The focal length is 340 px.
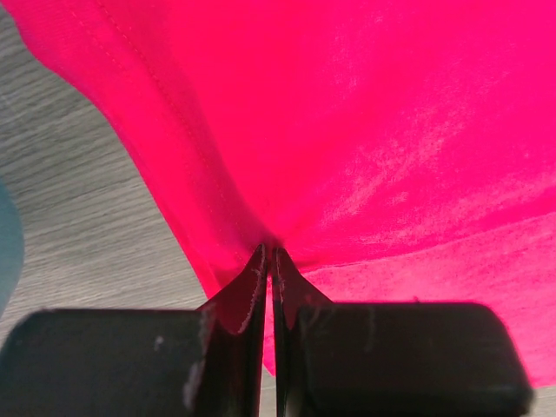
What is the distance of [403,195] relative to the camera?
0.136 meters

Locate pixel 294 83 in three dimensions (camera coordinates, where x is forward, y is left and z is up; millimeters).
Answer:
(110, -5, 41)

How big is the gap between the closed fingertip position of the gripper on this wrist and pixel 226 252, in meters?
0.021

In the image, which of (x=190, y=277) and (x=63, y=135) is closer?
(x=63, y=135)

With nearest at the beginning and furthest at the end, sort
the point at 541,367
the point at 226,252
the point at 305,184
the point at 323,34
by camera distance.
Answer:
1. the point at 323,34
2. the point at 305,184
3. the point at 226,252
4. the point at 541,367

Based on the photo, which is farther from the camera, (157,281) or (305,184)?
(157,281)

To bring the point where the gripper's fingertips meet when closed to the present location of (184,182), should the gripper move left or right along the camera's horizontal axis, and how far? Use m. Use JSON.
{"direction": "left", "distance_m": 0.033}

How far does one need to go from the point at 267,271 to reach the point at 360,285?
6.9 centimetres

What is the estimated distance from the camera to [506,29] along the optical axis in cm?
9.9

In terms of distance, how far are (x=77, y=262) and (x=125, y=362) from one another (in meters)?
0.151

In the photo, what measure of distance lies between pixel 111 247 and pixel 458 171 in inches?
5.86

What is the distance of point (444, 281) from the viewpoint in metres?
0.165

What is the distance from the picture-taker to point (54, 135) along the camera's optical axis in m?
0.120

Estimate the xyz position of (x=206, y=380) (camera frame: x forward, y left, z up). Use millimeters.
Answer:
(34, 7, -17)

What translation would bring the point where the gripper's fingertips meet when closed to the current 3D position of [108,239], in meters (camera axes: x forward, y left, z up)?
(0.001, 0.072, 0.005)

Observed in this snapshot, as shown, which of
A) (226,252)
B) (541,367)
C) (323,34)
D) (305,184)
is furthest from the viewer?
(541,367)

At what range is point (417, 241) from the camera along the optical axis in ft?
0.490

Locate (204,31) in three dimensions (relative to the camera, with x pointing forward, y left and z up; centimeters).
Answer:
(10.0, 2.2, 5.3)

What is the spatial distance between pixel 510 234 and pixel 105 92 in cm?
17.1

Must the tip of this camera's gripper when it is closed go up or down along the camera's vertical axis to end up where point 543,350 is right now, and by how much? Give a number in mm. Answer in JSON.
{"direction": "down", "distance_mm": 66}

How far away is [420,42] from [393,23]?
0.035 feet

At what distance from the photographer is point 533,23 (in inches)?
3.87

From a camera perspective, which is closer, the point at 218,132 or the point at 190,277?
the point at 218,132

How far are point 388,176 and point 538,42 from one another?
60mm

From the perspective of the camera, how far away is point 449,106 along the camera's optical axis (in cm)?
11.4

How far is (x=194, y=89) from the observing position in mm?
112

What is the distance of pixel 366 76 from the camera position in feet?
0.357
